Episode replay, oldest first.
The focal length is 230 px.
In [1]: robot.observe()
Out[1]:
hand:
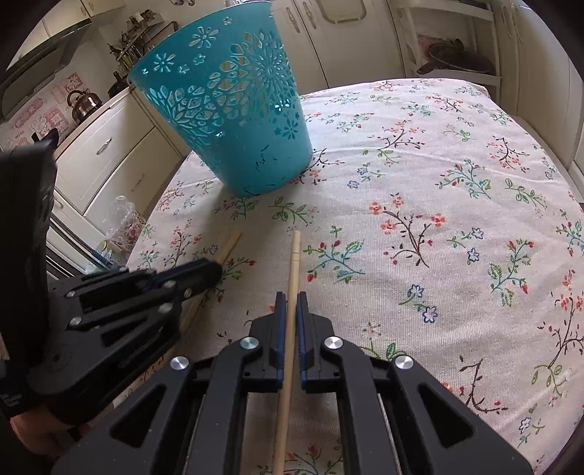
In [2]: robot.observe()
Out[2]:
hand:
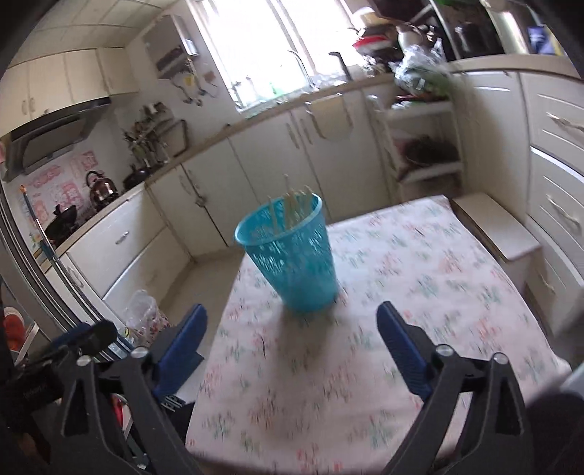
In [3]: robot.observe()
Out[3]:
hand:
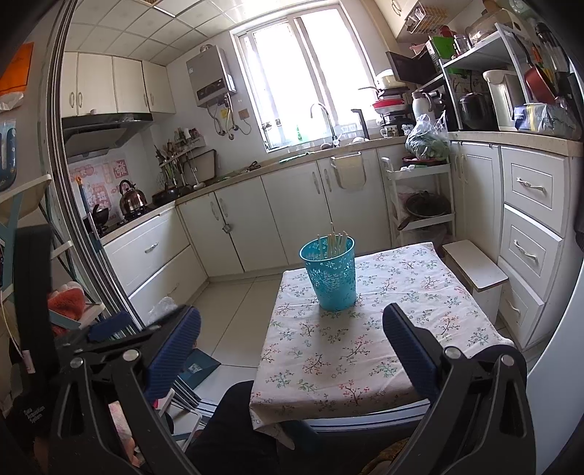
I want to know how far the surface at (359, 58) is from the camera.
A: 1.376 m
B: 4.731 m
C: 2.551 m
A: 1.376 m
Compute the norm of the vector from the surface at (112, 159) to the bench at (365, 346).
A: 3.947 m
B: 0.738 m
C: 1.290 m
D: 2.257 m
D: 2.257 m
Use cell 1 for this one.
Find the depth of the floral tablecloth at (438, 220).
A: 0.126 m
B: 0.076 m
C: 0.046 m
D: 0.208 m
A: 0.126 m
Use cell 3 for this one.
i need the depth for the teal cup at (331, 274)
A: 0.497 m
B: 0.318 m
A: 0.497 m
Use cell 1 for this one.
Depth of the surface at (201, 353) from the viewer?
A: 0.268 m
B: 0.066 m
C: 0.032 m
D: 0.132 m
D: 0.132 m
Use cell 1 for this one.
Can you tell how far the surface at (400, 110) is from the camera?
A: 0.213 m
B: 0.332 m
A: 0.213 m
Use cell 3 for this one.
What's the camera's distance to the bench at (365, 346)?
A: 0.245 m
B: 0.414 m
B: 0.414 m
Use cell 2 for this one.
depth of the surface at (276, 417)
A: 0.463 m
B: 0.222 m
B: 0.222 m
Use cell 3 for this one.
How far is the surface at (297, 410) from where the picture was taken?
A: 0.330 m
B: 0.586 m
A: 0.330 m
